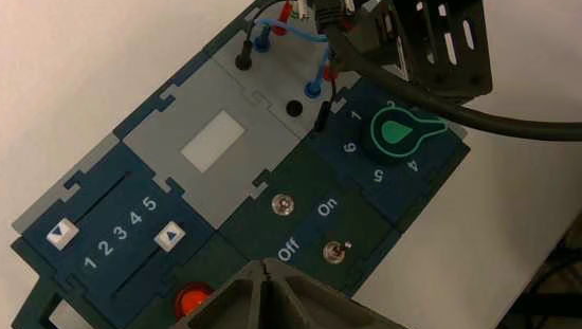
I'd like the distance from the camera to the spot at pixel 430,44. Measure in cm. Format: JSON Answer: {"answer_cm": 26.4}
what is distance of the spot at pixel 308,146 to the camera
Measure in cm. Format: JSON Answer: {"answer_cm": 37.0}
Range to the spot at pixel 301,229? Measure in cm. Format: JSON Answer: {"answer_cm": 35.1}
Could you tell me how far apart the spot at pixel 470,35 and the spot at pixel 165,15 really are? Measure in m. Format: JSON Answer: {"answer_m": 0.302}
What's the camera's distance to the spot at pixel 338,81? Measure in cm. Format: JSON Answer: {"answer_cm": 39.2}
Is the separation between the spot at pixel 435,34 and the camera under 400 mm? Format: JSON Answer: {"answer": true}
